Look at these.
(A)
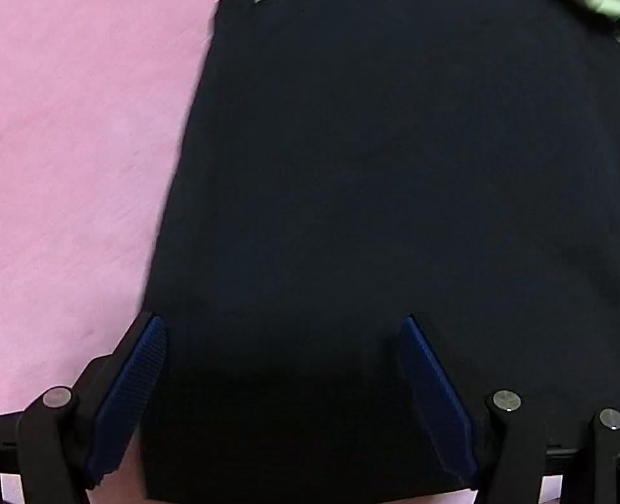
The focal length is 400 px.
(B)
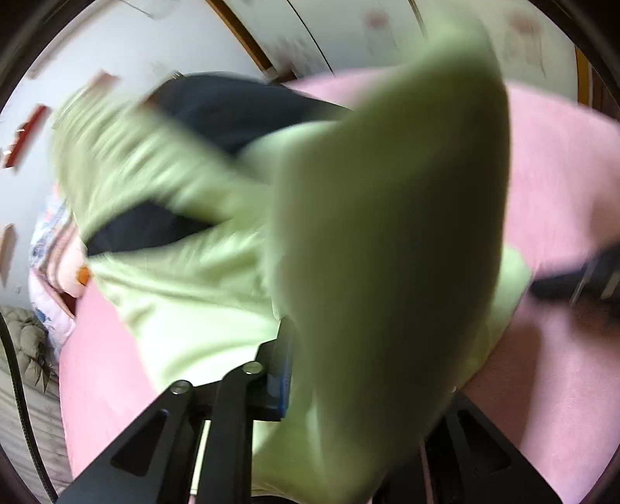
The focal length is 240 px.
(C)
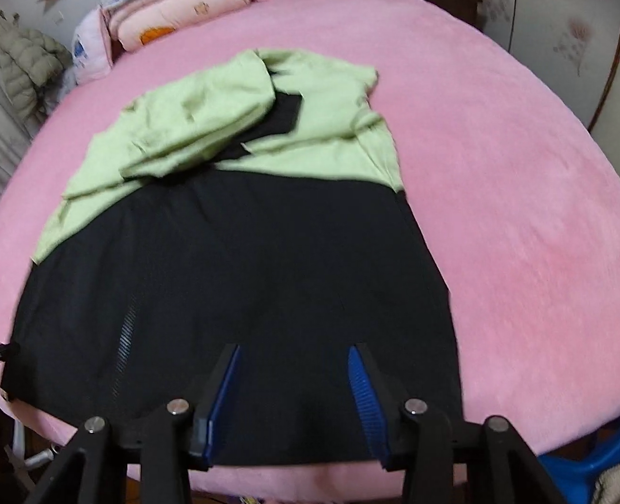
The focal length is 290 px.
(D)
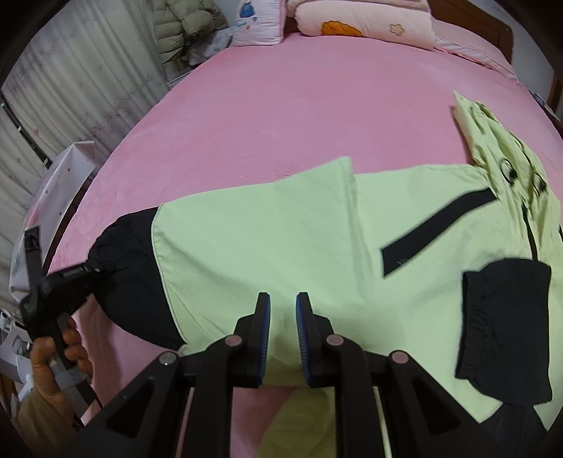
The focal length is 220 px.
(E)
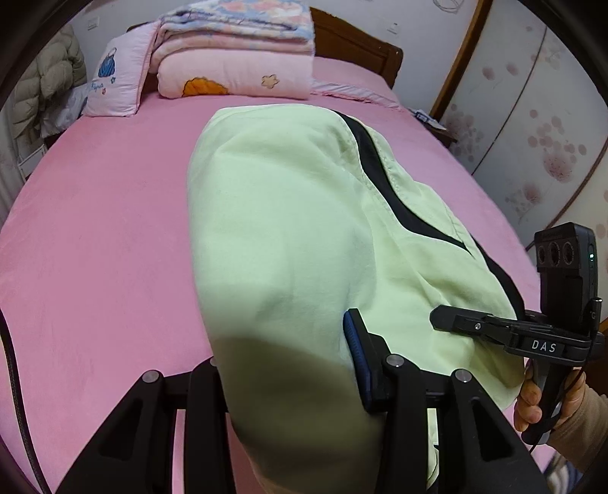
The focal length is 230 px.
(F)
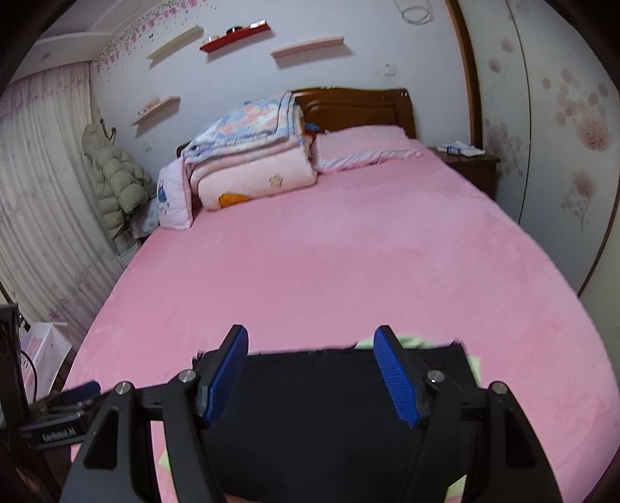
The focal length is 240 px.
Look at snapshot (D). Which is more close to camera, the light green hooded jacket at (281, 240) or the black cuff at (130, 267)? the light green hooded jacket
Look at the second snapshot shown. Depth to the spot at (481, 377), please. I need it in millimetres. about 108 mm
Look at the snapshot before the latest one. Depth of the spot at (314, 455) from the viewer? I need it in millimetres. about 62 mm
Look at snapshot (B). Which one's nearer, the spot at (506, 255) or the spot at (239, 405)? the spot at (239, 405)
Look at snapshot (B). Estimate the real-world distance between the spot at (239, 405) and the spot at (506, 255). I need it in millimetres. about 174 mm
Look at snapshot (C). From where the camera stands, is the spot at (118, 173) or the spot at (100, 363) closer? the spot at (100, 363)
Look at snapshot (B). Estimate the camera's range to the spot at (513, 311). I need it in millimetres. about 116 mm
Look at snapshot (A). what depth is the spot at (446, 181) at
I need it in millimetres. about 172 mm
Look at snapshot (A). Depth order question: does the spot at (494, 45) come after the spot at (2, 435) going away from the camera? yes
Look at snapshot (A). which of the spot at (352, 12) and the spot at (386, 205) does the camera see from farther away the spot at (352, 12)
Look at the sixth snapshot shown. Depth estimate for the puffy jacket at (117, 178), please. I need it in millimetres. about 1138 mm
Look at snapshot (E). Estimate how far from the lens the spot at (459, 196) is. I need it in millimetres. about 669 mm
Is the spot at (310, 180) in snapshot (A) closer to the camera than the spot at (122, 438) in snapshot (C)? no
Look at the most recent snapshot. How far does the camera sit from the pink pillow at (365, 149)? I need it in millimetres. about 1153 mm
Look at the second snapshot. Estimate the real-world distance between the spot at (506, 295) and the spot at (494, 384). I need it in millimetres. about 60 mm
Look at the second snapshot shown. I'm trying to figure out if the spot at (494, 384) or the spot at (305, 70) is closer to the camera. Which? the spot at (494, 384)
